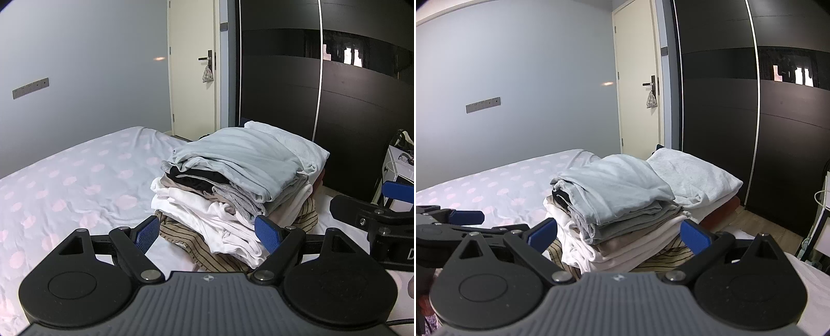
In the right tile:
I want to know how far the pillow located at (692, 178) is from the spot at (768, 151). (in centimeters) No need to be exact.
108
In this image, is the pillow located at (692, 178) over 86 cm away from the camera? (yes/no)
No
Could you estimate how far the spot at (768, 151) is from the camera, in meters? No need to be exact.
1.12
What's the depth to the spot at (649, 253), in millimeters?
373
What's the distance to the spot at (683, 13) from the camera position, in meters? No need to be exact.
1.33
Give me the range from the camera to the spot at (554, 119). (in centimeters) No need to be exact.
219
